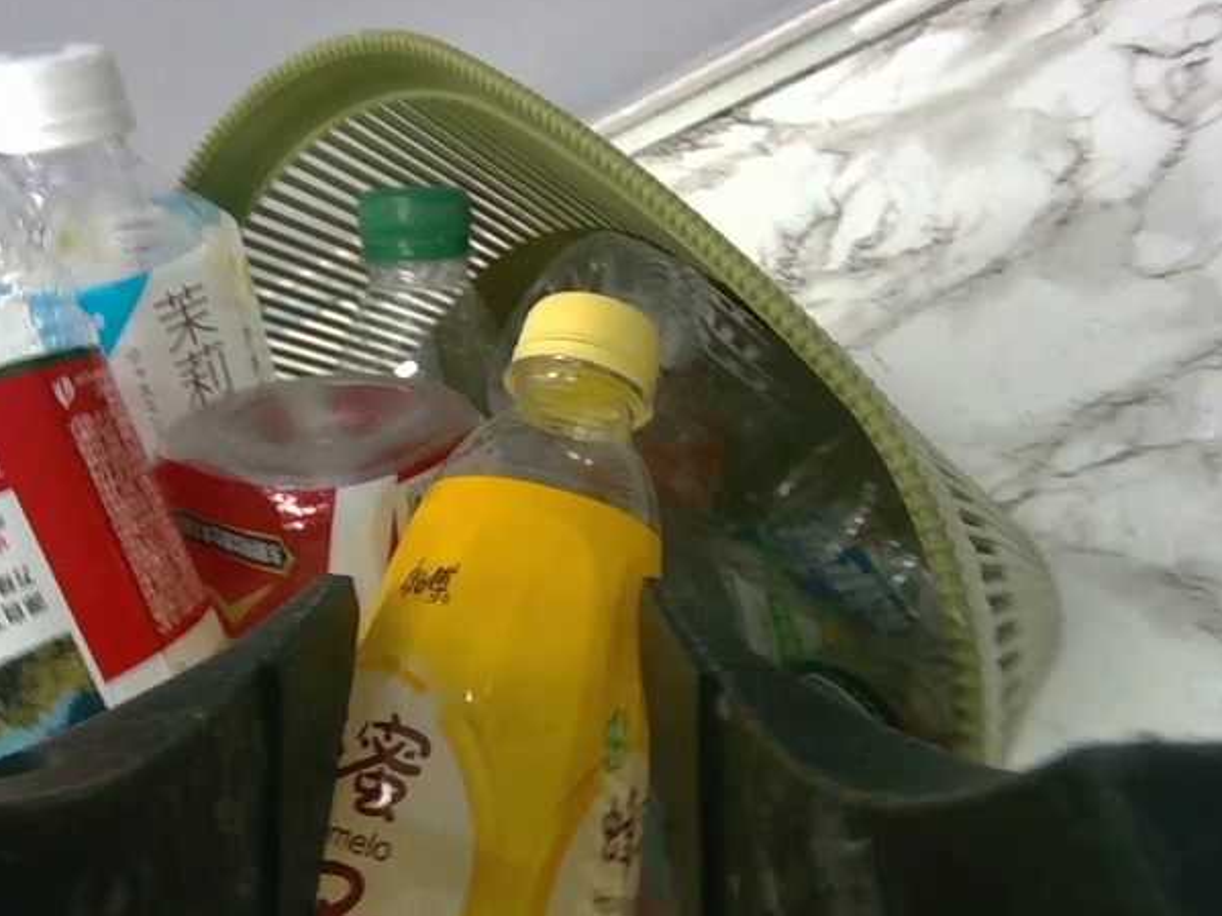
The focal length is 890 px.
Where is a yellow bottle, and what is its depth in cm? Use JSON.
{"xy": [482, 861], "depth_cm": 12.2}
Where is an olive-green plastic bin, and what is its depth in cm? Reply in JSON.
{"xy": [380, 113], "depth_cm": 21.7}
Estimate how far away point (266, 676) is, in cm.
10.2
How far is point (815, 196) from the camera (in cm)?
44.2
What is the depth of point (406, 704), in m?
0.13
